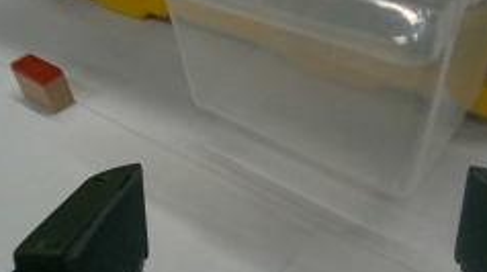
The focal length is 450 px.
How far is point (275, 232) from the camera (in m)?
0.194
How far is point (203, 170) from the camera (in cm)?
22.4
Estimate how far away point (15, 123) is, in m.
0.264
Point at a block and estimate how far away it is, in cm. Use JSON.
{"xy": [39, 76], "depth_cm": 25.5}
